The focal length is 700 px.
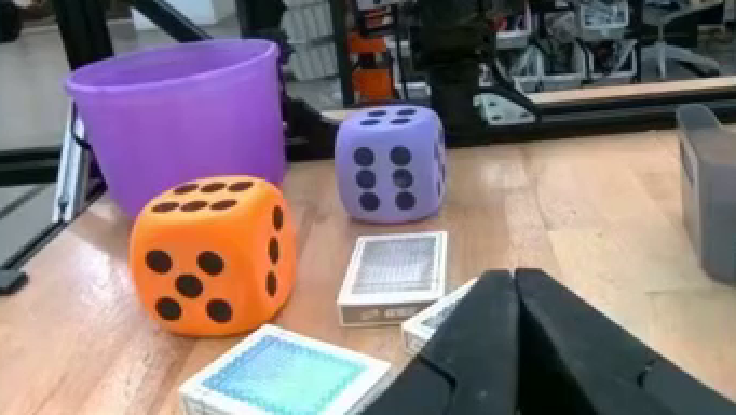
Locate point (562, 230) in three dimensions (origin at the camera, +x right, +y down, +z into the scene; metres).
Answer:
(0.151, 0.017, 0.527)

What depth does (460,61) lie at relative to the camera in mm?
694

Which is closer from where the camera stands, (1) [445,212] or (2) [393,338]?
(2) [393,338]

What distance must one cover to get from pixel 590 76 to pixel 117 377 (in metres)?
2.196

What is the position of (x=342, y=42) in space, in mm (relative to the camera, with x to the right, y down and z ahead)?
(-95, -655, 2766)

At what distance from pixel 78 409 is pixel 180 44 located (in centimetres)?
40.3

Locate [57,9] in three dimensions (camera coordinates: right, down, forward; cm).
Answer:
(-29.7, -19.1, 69.6)

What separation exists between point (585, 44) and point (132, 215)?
6.657 feet

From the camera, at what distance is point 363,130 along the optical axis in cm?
53.9

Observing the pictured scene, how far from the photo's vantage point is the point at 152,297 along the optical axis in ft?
1.468

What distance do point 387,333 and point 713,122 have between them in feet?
0.923

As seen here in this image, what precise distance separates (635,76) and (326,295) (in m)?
2.161

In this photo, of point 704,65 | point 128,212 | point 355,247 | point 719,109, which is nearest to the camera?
point 355,247

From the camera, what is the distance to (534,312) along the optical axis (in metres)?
0.087

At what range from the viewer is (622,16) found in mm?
2246

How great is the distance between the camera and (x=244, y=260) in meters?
0.430

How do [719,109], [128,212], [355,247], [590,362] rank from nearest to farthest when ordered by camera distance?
[590,362] → [355,247] → [128,212] → [719,109]

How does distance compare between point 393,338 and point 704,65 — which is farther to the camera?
point 704,65

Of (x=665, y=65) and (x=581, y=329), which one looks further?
(x=665, y=65)

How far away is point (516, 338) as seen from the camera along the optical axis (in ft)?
0.263

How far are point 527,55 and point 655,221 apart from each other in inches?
78.84

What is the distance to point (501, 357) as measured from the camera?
7.3cm

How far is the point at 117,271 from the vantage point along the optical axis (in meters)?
0.560
